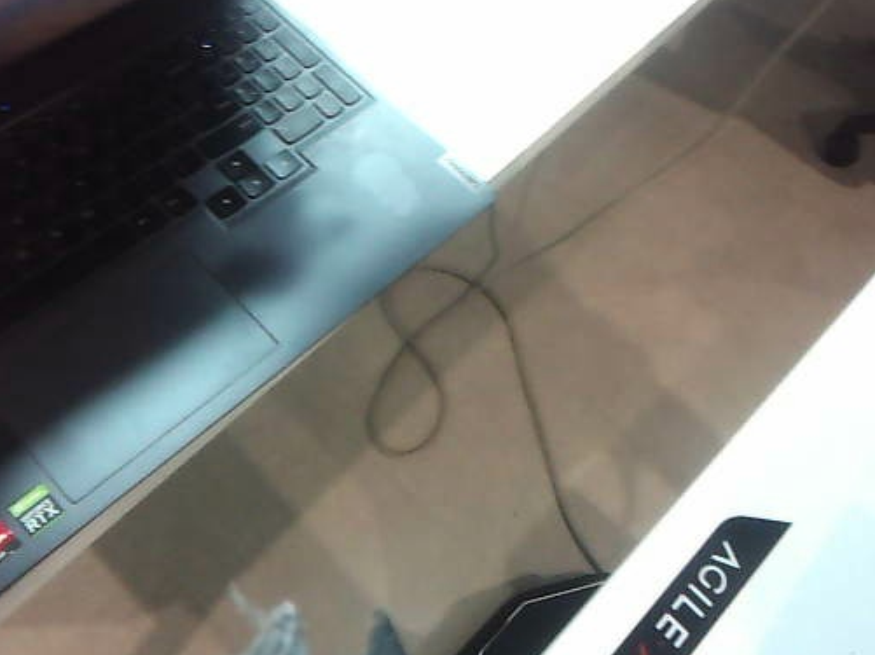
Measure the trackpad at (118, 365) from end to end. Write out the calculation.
Real span ≈ 11.6 cm
Endpoints: (25, 438), (221, 286)
Span in the image = sqrt((221 - 25)^2 + (438 - 286)^2) = 248 px
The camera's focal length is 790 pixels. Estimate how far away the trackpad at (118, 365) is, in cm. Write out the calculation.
Distance from the camera = focal length * real span / span in the image = 790 * 11.6 / 248 = 37.0 cm
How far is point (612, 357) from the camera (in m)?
1.305
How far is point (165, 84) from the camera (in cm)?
47.0
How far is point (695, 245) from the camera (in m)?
1.432
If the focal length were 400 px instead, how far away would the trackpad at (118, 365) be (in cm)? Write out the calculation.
Distance from the camera = focal length * real span / span in the image = 400 * 11.6 / 248 = 18.7 cm
